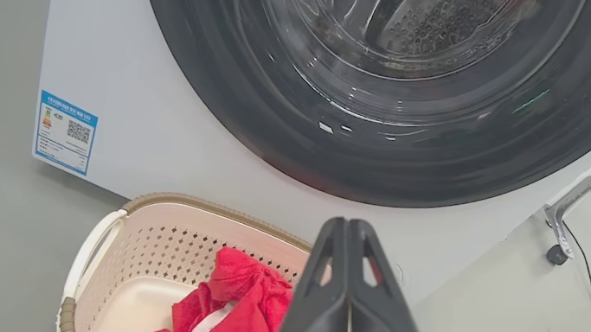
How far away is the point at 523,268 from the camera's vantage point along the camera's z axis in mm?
1003

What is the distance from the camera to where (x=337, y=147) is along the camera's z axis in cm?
41.7

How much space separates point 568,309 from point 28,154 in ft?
3.762

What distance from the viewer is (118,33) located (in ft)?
1.399

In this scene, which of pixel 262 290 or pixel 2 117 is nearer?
pixel 262 290

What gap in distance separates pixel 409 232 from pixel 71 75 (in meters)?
0.423

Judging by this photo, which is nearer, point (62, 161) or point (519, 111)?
point (519, 111)

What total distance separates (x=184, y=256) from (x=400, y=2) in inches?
14.31

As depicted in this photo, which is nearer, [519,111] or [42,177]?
[519,111]

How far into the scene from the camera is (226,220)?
18.90 inches

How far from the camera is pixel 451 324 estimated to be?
0.732 m

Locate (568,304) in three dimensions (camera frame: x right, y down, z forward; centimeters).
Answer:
(68.3, 35.1, 98.5)

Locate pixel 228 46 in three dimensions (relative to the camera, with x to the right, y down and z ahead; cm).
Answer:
(-5.9, -10.6, 38.7)

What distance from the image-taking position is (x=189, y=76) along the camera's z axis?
407 mm

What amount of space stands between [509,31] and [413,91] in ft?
0.355

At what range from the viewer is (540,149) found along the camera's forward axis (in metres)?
0.375

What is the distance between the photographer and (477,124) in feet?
1.286

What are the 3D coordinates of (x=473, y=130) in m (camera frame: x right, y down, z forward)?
(0.173, -0.033, 0.393)

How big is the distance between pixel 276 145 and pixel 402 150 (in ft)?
0.411

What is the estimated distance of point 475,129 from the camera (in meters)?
0.392

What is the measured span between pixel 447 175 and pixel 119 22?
0.350 m
